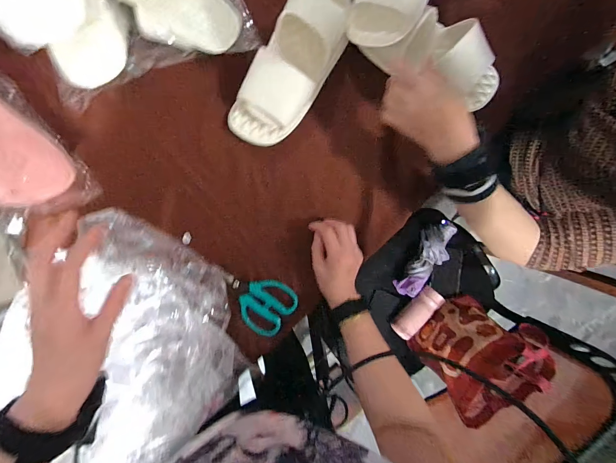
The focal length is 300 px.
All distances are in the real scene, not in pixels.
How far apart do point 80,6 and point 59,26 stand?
0.038 metres

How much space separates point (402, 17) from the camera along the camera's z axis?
0.416 meters

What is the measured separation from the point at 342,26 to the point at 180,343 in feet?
1.755

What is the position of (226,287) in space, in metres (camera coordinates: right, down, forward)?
(-0.131, 0.090, 0.481)

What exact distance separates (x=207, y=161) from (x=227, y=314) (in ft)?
0.808

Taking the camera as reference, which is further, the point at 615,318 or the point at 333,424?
the point at 615,318

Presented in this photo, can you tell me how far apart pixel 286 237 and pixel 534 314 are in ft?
4.737

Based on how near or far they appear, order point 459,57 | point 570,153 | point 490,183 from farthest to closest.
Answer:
1. point 570,153
2. point 459,57
3. point 490,183

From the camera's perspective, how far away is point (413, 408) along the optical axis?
418 mm

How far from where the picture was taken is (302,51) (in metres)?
0.428

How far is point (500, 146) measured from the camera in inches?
29.09

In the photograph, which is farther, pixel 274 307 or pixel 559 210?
pixel 559 210

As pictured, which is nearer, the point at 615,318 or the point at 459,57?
the point at 459,57

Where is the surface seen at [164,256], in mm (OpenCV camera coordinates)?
(-220, 38, 461)

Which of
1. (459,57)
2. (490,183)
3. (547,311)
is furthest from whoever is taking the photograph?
(547,311)

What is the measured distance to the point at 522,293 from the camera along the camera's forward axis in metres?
1.370

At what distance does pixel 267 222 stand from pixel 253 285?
10.4 centimetres

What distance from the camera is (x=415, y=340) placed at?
0.824m

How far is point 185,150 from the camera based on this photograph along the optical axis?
475 mm

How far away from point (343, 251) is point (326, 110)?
231 mm

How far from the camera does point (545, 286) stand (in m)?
1.329

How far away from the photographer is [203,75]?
1.506ft

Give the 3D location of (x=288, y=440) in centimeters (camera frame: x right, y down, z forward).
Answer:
(-2.0, 21.6, 31.0)
